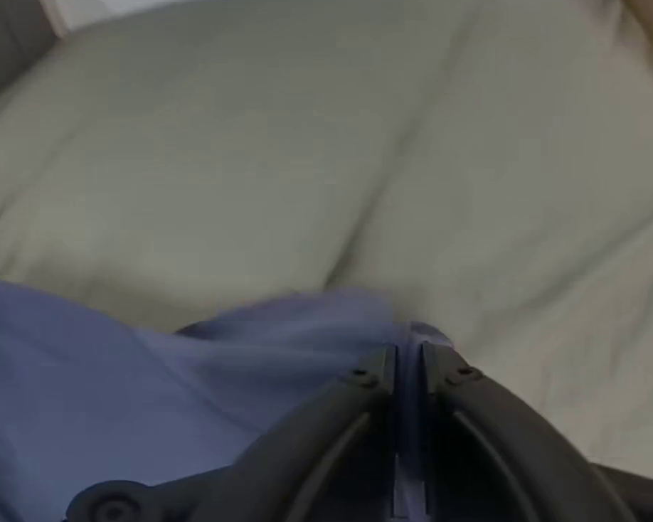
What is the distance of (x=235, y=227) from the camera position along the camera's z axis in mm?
372

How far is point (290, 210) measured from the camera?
369 mm

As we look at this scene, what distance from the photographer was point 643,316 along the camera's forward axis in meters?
0.243

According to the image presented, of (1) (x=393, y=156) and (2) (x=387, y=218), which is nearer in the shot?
(2) (x=387, y=218)

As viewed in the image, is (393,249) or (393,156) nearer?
(393,249)

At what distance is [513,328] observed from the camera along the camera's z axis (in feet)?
0.882

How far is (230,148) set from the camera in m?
0.436

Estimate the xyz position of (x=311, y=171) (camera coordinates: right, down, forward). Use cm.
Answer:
(-1.5, -8.7, 39.1)

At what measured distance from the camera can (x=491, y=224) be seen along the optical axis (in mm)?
316

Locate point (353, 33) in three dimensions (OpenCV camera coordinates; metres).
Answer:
(0.031, -0.335, 0.535)

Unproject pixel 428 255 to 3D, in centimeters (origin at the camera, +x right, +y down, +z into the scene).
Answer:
(8.1, -0.3, 31.5)

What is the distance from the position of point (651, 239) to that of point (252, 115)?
1.469 feet

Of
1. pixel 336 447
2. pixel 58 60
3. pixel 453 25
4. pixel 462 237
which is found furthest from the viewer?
pixel 58 60

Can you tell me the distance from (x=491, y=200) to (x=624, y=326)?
156 millimetres

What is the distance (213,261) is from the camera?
35.7 cm

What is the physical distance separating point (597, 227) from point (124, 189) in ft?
1.620

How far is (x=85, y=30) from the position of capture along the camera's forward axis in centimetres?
88.9

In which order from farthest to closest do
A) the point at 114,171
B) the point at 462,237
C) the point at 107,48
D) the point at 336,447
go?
the point at 107,48 > the point at 114,171 > the point at 462,237 > the point at 336,447

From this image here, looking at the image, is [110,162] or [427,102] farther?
[110,162]

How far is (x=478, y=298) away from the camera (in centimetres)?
28.7

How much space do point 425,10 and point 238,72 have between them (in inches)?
12.52

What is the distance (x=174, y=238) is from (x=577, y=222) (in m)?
0.371

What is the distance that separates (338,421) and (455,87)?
1.425 ft
